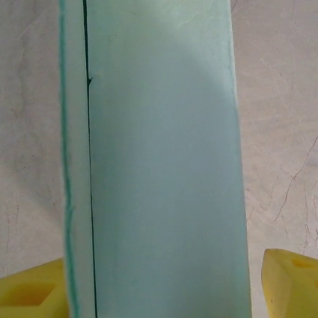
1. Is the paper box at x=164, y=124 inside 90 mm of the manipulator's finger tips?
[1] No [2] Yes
2
